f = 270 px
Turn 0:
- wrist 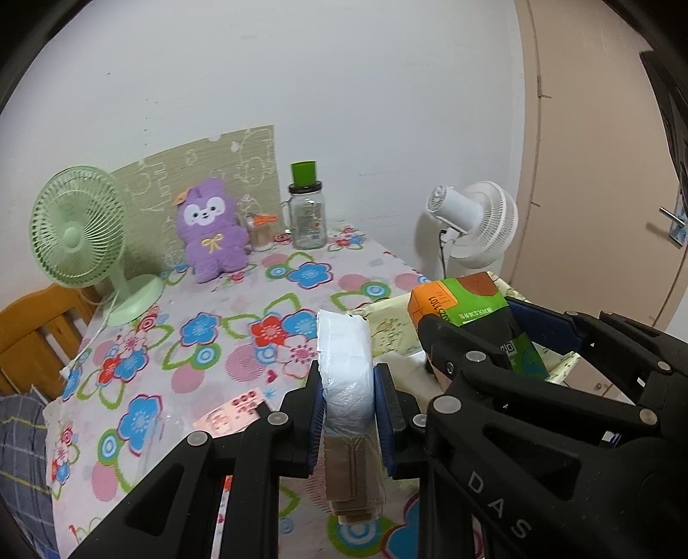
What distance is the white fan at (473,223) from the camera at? 68.9 centimetres
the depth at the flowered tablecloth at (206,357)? 32.5 centimetres
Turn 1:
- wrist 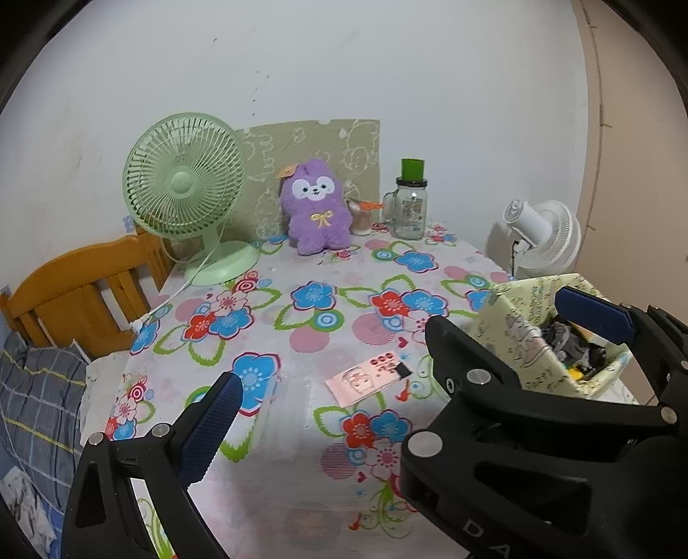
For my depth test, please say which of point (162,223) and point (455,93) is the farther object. point (455,93)
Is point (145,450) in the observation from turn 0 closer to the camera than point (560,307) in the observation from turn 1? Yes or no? no
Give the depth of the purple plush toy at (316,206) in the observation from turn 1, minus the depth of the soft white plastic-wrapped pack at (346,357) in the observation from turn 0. 40.7 centimetres
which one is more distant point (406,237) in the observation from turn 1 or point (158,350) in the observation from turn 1 point (406,237) in the observation from turn 1
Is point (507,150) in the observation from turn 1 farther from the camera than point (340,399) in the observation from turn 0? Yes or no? yes
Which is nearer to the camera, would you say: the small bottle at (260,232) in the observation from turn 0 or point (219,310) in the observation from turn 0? point (219,310) in the observation from turn 0
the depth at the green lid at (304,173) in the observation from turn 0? 47.7 centimetres
